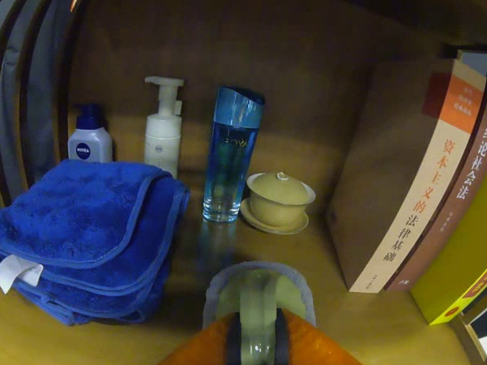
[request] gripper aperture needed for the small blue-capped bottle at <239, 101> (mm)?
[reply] ~45 millimetres
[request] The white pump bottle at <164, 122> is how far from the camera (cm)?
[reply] ~27.7 centimetres
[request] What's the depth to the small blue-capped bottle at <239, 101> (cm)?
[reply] ~24.2 centimetres
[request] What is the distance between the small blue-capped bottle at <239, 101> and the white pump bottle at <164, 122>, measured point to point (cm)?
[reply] ~9.6 centimetres
